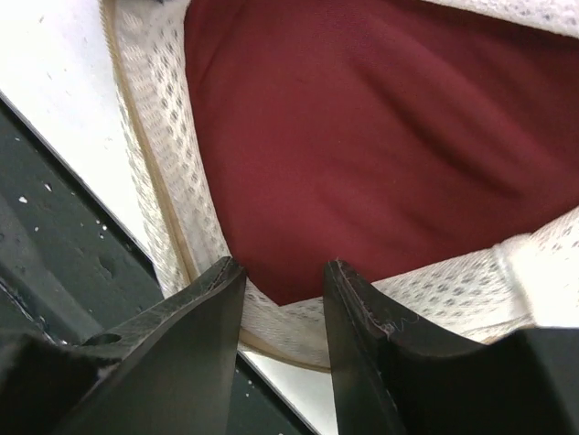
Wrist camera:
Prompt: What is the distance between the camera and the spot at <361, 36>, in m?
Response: 0.15 m

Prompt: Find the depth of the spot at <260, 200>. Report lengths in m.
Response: 0.15 m

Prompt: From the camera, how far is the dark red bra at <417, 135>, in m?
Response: 0.15 m

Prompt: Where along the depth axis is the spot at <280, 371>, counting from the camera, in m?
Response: 0.21 m

